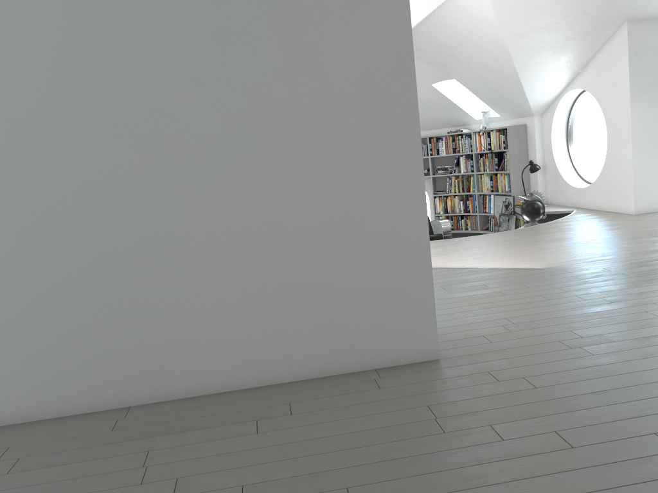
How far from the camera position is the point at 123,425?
2719 millimetres

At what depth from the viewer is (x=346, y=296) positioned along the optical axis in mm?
3023

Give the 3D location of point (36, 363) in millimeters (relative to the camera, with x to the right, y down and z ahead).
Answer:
(-1464, 672, 2849)

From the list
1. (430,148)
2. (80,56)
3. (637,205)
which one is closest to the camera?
(80,56)

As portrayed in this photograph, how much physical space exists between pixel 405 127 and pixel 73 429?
2.22 meters

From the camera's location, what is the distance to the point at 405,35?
2909 mm

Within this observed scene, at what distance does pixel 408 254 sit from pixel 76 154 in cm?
175

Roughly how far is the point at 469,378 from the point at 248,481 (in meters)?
1.24

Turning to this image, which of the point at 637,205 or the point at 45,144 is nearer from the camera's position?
the point at 45,144

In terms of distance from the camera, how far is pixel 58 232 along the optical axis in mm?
2794

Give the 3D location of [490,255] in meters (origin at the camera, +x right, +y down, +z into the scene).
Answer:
(1.64, 0.27, 5.77)

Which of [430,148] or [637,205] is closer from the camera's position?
[637,205]

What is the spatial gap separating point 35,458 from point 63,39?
75.3 inches

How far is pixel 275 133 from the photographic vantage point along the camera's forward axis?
113 inches

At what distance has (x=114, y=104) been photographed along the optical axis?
9.06 feet

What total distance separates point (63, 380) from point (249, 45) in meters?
1.93

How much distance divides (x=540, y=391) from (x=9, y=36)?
296cm

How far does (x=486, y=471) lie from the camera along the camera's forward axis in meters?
2.02

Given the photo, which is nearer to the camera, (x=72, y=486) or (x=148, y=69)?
(x=72, y=486)

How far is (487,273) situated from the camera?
501 cm

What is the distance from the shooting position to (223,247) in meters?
2.91

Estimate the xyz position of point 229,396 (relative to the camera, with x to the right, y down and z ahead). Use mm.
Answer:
(-514, 860, 2930)

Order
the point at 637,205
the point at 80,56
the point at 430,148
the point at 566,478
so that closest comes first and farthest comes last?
the point at 566,478 → the point at 80,56 → the point at 637,205 → the point at 430,148
